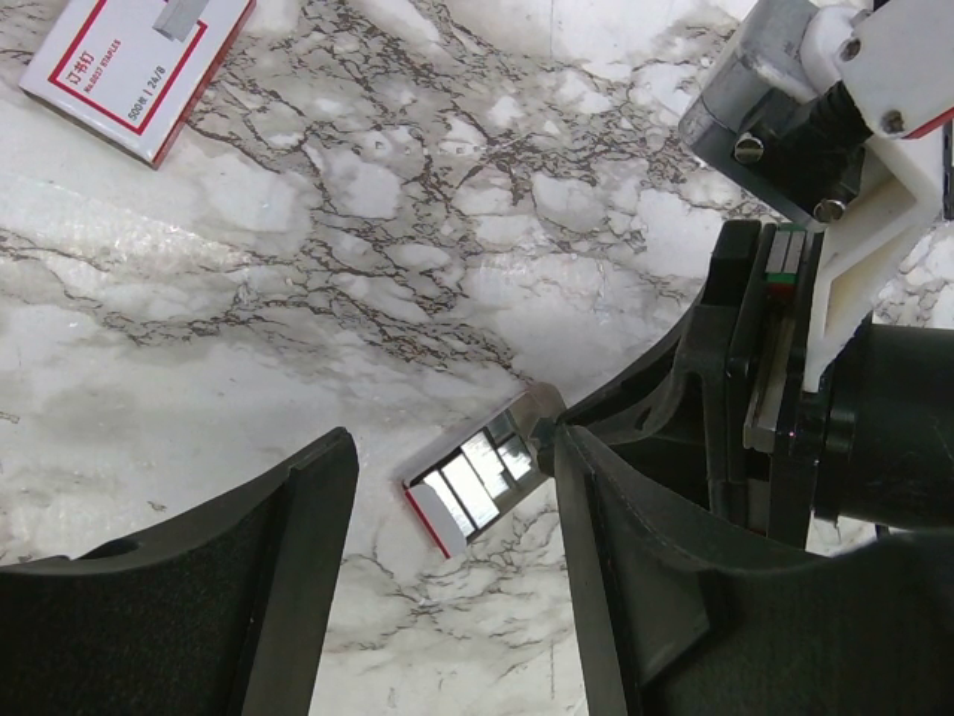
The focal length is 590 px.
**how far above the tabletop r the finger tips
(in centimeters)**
Roughly 9.4 centimeters

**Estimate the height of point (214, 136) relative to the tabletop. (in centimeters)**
Roughly 0.0 centimeters

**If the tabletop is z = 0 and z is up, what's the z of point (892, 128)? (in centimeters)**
Roughly 16.7 centimeters

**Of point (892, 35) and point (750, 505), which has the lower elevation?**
Point (750, 505)

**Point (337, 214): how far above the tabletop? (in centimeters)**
Roughly 0.0 centimeters

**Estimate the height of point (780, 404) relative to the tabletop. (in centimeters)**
Roughly 14.0 centimeters

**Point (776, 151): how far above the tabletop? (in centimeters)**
Roughly 15.0 centimeters

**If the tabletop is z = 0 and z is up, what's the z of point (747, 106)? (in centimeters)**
Roughly 14.6 centimeters

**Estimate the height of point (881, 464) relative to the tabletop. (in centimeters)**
Roughly 14.4 centimeters

